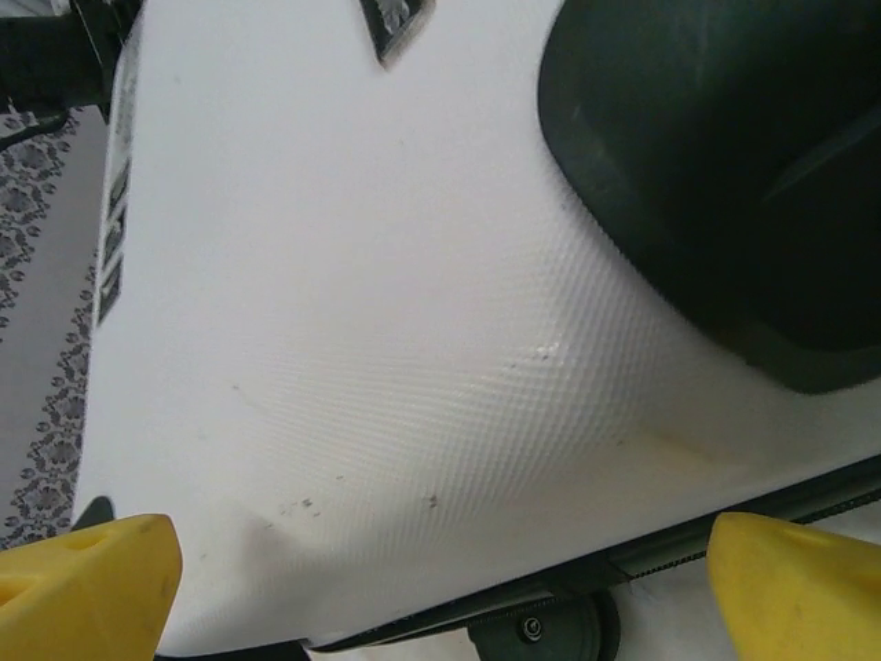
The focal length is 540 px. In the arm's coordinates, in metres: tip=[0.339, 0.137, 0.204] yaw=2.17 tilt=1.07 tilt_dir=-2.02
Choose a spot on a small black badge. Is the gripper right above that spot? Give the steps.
Small black badge: at (393, 19)
Going straight down, the gripper lands at: (615, 549)
Offset right in the picture ≈ 0.012 m (measured parallel to the ground, though from here the point appears left of the landing spot)
Offset up in the picture ≈ 0.095 m
Picture right, in the arm's axes = (cos(yaw), sin(yaw)) = (cos(2.17), sin(2.17)) = (-0.564, 0.826)
Picture up, in the arm's axes = (-sin(yaw), cos(yaw)) = (-0.826, -0.564)
Move = offset right × picture right + offset up × picture up = 0.012 × (-0.564, 0.826) + 0.095 × (-0.826, -0.564) = (-0.085, -0.044) m
Target = tip + move = (0.339, 0.137) + (-0.085, -0.044) = (0.254, 0.093) m
Distance to move = √((-0.085)² + (-0.044)²) = 0.096 m
Lined up (within 0.02 m)? 0.096 ≥ 0.02, so no
